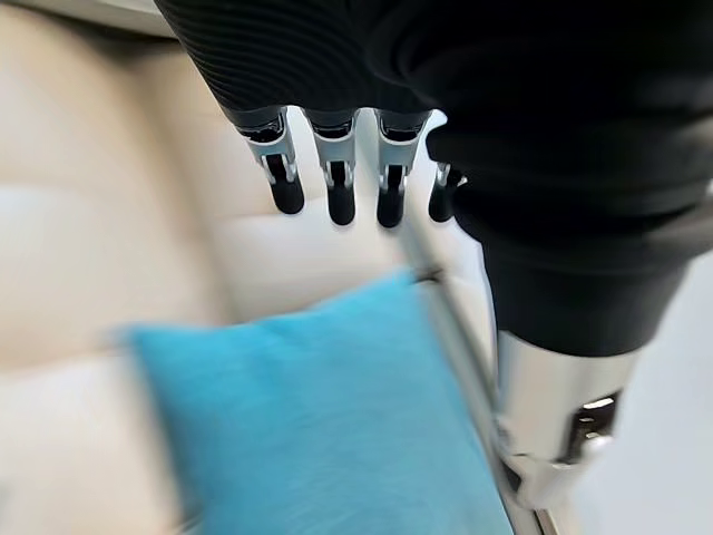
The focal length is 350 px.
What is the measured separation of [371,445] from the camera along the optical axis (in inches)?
14.62

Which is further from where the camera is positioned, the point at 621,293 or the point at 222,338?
the point at 222,338

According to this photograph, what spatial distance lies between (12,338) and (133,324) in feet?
0.346

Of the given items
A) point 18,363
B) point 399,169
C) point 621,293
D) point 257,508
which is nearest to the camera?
point 621,293

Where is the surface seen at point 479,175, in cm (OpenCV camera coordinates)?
(2.0, -2.0, 6.1)

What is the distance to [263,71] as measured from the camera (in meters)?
0.080

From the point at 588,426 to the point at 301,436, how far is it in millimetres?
313

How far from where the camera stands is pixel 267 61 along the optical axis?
7.7 centimetres

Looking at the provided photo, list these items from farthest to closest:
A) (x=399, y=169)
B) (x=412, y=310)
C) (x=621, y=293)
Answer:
(x=412, y=310)
(x=399, y=169)
(x=621, y=293)

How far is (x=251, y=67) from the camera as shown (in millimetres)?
79

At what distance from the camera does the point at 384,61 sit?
62 mm

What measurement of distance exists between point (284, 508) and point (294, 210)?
0.284 m

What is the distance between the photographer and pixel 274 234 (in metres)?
0.546

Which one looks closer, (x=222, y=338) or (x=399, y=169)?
(x=399, y=169)

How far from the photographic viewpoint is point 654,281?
0.191 feet

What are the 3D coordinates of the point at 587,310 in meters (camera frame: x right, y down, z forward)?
(0.041, 0.004, 0.065)

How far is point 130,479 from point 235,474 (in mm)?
86

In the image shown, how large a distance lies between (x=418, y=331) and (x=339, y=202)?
0.284 metres

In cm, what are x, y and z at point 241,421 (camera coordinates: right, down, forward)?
(-12.0, 13.1, 34.1)

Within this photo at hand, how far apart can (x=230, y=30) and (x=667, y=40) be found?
72 mm

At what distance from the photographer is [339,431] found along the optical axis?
1.194ft

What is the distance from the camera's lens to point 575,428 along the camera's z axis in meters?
0.084

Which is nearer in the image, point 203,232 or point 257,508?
point 257,508
